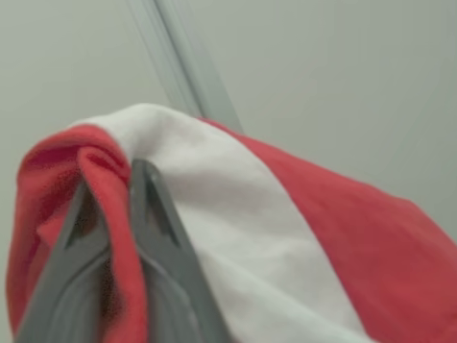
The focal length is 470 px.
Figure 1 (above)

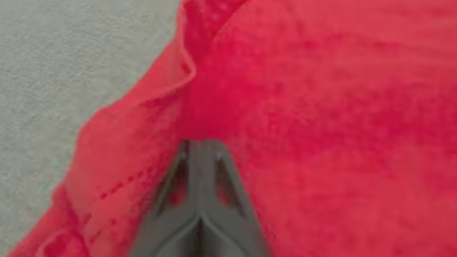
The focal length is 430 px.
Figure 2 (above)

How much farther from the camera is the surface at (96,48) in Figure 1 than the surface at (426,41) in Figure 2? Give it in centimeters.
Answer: 37.8
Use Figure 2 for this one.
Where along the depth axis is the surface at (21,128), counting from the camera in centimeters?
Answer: 17.8
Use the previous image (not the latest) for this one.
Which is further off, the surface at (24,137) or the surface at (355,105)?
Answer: surface at (355,105)
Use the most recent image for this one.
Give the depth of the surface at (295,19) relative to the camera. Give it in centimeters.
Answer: 13.4
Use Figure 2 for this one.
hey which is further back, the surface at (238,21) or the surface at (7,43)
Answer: surface at (7,43)
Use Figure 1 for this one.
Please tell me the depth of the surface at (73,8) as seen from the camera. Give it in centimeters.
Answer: 48.7
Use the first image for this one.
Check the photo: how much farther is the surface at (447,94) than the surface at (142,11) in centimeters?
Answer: 12.1
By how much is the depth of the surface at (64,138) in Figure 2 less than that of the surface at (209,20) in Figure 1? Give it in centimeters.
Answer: 37.2
